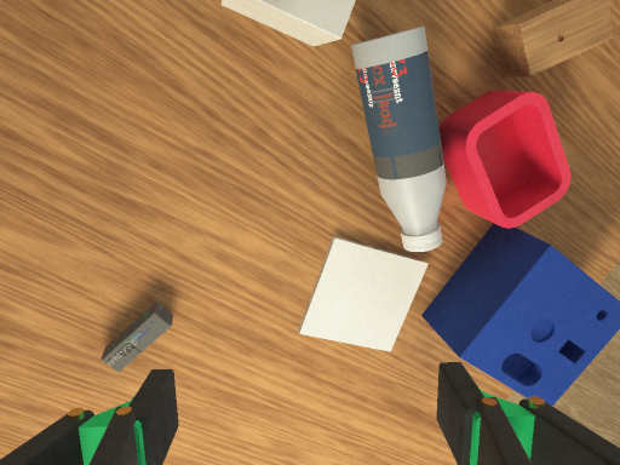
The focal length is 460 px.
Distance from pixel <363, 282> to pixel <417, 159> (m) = 0.118
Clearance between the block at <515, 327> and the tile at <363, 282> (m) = 0.018
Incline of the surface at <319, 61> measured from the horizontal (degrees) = 0
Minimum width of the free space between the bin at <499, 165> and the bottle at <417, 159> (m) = 0.011
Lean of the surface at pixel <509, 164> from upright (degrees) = 90
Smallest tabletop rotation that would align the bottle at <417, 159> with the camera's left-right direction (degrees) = 76
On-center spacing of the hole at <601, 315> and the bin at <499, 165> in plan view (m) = 0.143
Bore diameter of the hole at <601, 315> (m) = 0.010
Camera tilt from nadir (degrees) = 23
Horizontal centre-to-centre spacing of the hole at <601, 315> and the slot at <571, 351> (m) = 0.037
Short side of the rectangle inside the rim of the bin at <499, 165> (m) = 0.052
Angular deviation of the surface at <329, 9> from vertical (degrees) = 90
